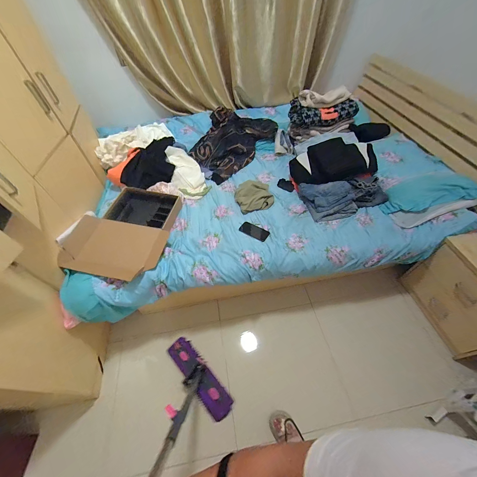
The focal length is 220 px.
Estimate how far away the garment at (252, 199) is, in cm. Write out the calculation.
Edges: (234, 198), (274, 198)
Real span ≈ 24.6 cm
Span in the image = 274 - 234 = 40 px
Distance from the camera = focal length · real span / span in the image = 220 · 24.6 / 40 = 135.3 cm
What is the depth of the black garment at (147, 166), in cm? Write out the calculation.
Edges: (123, 169), (175, 169)
Real span ≈ 32.5 cm
Span in the image = 175 - 123 = 52 px
Distance from the camera = focal length · real span / span in the image = 220 · 32.5 / 52 = 137.5 cm
